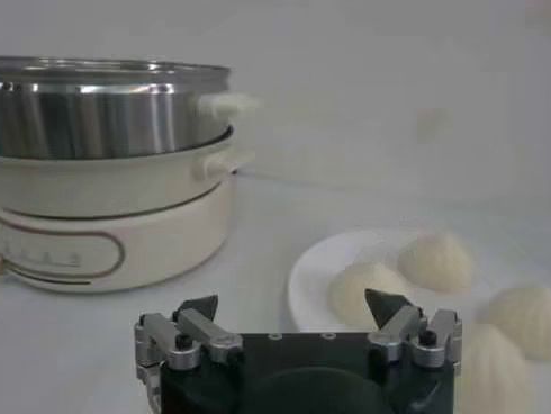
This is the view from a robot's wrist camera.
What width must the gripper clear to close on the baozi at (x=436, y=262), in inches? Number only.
3.4
